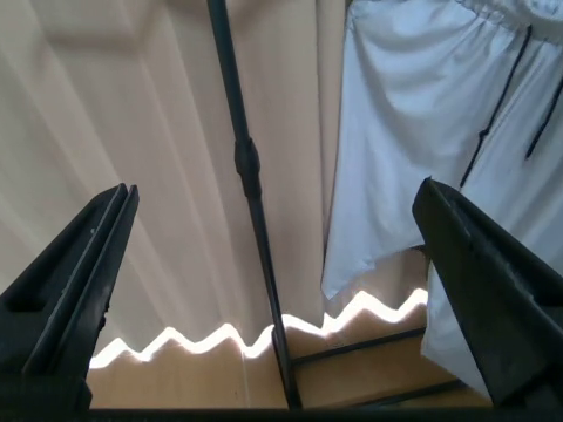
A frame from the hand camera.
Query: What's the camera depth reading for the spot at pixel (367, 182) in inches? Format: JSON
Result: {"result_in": 32.7}
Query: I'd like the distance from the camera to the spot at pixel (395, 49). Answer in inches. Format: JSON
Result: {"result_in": 23.7}
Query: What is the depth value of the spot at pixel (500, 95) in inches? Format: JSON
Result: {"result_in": 25.1}
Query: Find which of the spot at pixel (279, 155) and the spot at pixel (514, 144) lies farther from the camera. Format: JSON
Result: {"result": "spot at pixel (279, 155)"}
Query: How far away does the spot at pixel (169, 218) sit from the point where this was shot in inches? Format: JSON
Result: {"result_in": 33.6}
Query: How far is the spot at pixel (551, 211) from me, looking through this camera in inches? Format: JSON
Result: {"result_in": 27.9}
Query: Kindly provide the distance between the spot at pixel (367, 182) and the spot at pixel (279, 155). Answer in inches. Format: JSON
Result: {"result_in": 7.6}
